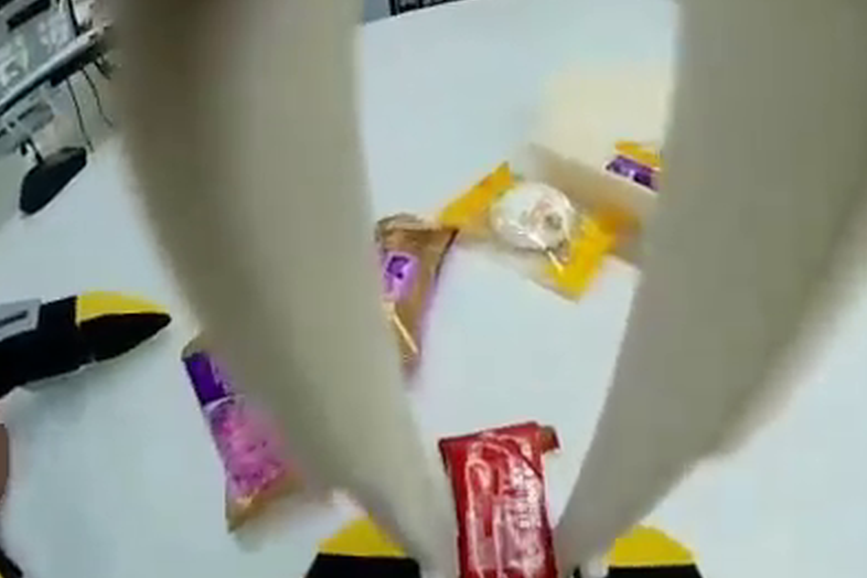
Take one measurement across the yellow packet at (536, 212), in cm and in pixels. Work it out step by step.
Real size ≈ 3.6 cm
Opposite edges: (512, 255), (551, 188)
Apparent size = √((551 - 512)² + (255 - 188)²) = 78 px
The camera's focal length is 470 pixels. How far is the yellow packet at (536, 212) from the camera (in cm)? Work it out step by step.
Distance = focal length · real size / apparent size = 470 · 3.6 / 78 = 21.7 cm
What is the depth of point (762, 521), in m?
0.125
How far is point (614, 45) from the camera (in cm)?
46.5
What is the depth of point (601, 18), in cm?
57.6
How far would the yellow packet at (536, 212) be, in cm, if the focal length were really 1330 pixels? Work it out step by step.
Distance = focal length · real size / apparent size = 1330 · 3.6 / 78 = 61.4 cm
